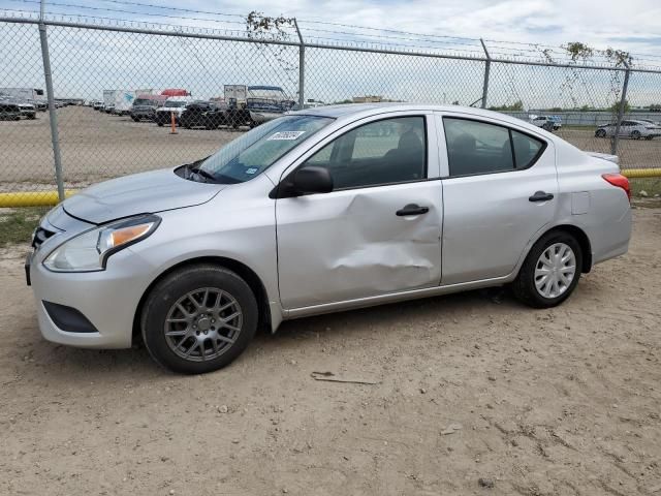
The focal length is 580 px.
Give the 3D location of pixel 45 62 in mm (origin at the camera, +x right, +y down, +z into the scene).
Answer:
(-3045, -1984, 6227)

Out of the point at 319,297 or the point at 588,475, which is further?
the point at 319,297

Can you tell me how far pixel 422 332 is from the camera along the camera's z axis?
4289mm

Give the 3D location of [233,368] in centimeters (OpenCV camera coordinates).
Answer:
(-61, 76, 368)

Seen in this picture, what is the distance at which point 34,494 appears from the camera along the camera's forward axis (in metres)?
2.52

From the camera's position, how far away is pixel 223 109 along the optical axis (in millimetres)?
9633

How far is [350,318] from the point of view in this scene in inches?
177

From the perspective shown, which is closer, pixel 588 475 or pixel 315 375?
pixel 588 475

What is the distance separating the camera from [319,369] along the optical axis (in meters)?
3.72

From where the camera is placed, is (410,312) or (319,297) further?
(410,312)

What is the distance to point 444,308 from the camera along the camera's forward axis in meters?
4.76

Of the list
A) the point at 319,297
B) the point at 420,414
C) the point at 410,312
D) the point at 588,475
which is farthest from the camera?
the point at 410,312

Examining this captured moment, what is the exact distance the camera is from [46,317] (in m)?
3.40

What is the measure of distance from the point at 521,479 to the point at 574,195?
260 centimetres

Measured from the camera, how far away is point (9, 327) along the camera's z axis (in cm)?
424

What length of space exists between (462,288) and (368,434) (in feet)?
5.59

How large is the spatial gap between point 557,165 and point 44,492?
402 centimetres

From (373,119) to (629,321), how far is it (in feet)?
8.41

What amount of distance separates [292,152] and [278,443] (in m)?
1.82

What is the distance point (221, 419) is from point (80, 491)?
0.79 metres

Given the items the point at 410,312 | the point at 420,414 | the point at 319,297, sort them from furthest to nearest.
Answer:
the point at 410,312, the point at 319,297, the point at 420,414

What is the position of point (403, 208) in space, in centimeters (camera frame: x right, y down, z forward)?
(49, -27, 394)

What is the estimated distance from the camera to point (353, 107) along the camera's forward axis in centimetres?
429
